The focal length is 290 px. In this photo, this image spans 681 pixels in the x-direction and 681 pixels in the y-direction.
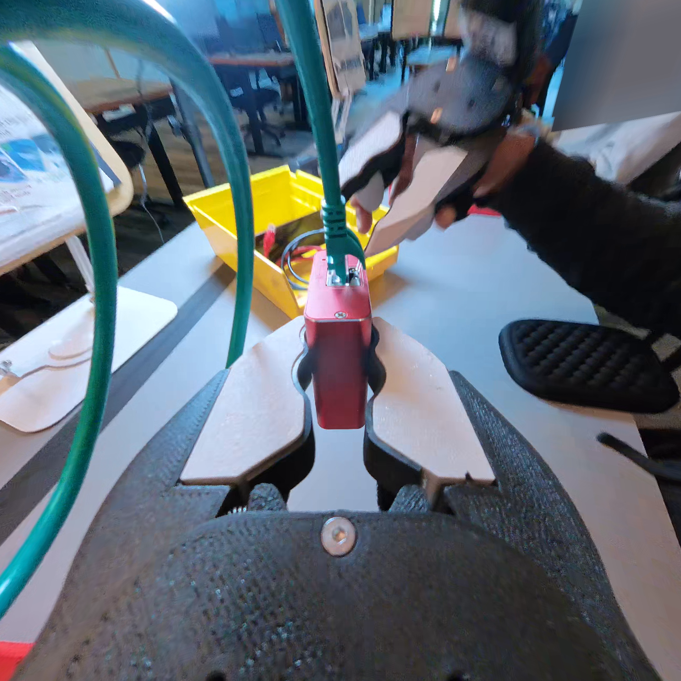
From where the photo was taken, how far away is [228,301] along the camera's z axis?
457 mm

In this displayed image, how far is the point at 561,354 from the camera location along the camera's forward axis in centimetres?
35.2

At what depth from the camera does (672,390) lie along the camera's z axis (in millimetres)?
319

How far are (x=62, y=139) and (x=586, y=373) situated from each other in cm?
44.7

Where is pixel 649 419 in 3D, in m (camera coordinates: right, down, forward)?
(1.054, 0.270, 0.974)

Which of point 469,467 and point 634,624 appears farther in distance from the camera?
point 634,624

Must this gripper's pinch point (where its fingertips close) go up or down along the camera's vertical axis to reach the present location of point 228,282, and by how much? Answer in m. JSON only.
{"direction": "up", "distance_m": 0.089}

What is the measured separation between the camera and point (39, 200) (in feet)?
0.955

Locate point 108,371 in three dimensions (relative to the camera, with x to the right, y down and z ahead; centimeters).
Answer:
(-7.9, 1.1, 9.8)

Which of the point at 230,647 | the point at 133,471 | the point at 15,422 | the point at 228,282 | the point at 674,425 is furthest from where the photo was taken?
the point at 674,425

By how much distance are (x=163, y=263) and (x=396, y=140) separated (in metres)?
0.486

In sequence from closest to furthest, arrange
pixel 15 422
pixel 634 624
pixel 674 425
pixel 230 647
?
pixel 230 647 → pixel 634 624 → pixel 15 422 → pixel 674 425

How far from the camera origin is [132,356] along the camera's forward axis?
384mm

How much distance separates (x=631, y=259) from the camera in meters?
0.285

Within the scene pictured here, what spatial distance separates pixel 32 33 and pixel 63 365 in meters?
0.453

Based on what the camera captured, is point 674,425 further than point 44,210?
Yes

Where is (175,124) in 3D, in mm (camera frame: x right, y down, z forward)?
(-1494, -1957, 2591)

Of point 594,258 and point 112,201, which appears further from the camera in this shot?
point 112,201

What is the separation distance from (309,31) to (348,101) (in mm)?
1243

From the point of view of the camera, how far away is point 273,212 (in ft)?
1.915

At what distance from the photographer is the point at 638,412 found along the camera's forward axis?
1.055 feet

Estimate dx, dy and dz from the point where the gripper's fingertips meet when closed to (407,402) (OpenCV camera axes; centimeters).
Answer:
(1.9, 2.7, -6.2)

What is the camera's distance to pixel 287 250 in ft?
1.548

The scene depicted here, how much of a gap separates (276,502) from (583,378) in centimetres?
39.8

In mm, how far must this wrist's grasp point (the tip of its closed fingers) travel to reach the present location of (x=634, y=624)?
318

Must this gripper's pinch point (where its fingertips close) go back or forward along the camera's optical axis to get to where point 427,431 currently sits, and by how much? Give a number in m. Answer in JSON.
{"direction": "back", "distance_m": 0.071}

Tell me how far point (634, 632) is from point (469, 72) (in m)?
0.421
